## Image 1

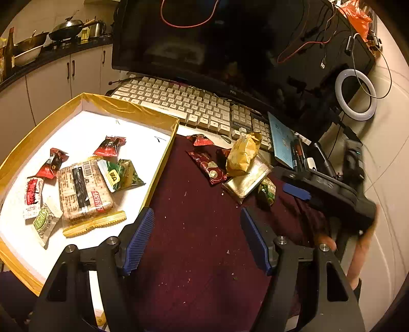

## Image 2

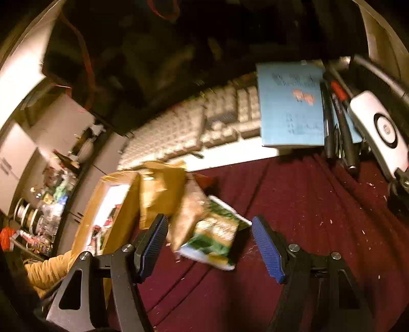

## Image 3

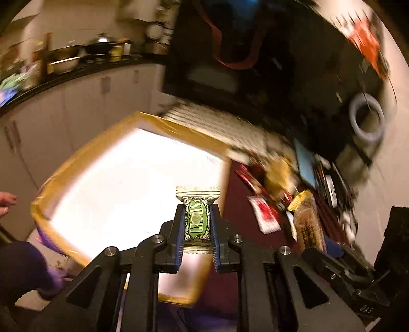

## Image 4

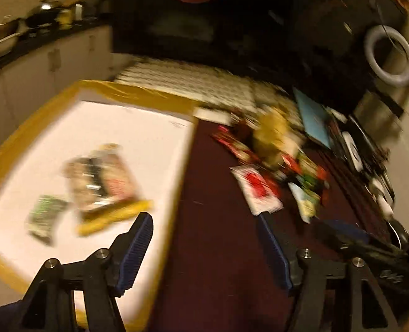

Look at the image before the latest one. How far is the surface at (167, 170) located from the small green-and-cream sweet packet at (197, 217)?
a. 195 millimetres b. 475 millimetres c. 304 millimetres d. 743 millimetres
a
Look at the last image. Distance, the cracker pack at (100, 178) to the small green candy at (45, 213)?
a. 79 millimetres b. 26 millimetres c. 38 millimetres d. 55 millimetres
a
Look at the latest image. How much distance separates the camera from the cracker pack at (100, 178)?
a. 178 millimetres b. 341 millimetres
a
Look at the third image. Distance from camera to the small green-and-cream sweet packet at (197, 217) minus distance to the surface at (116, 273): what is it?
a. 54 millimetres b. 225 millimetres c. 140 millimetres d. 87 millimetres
a
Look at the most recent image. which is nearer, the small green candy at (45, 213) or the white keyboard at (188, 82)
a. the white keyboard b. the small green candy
b
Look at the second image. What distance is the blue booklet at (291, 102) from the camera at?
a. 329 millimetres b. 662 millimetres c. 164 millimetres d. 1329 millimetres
c
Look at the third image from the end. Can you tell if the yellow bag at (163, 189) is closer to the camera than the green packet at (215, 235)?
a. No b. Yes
a
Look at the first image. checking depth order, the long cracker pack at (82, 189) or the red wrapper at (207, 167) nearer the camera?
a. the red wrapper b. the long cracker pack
b
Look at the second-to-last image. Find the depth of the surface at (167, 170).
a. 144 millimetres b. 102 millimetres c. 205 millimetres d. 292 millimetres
d
